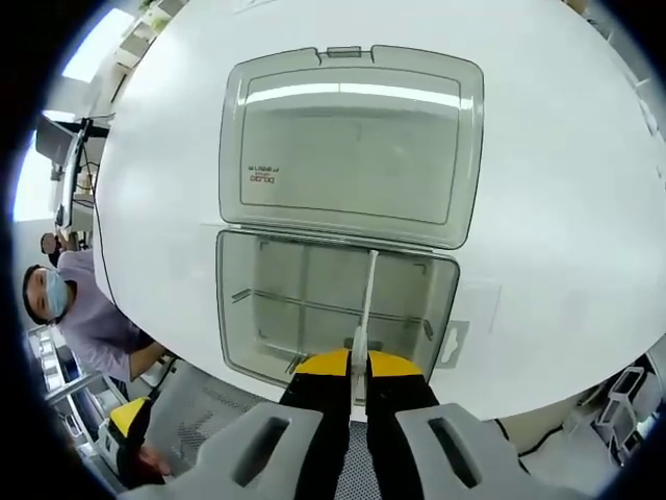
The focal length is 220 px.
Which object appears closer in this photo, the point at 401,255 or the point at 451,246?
the point at 451,246

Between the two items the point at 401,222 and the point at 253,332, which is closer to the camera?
the point at 401,222

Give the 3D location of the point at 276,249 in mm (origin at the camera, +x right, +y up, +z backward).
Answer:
(-63, 3, -179)

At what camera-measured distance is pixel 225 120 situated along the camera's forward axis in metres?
0.112

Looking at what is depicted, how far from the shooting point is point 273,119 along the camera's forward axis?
0.116m

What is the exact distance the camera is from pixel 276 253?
0.180 meters

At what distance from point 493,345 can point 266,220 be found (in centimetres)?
22.3

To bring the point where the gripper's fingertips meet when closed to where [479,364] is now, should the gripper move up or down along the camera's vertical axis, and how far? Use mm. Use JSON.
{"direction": "down", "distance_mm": 52}

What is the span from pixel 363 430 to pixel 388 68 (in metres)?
0.324

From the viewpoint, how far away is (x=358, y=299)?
0.174 meters

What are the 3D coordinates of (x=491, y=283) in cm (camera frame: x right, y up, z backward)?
(12.0, -2.6, -15.8)

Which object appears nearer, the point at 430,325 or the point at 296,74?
the point at 296,74

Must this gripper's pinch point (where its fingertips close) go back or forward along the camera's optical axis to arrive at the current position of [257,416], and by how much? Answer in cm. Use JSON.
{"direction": "back", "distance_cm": 7.7}

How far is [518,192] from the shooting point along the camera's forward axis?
0.145 meters

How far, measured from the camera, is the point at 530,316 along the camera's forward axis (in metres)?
0.154

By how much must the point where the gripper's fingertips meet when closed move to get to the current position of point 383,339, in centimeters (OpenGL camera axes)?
(1.7, -1.7, -4.7)

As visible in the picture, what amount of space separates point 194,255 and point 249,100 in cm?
17.1

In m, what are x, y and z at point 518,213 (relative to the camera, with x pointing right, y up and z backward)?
(0.146, 0.035, -0.147)

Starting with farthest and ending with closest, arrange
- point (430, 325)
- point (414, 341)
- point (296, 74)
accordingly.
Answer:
point (414, 341)
point (430, 325)
point (296, 74)

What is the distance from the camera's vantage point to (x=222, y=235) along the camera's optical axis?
13.6 centimetres

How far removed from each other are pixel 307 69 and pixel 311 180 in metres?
0.075

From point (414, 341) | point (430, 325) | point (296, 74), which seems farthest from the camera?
point (414, 341)

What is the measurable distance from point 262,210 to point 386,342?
0.469ft

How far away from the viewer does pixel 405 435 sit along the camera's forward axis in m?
0.046

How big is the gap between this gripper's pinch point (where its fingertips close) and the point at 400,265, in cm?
6.7

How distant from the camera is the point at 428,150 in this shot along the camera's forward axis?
0.364 feet

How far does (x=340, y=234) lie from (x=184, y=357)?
297mm
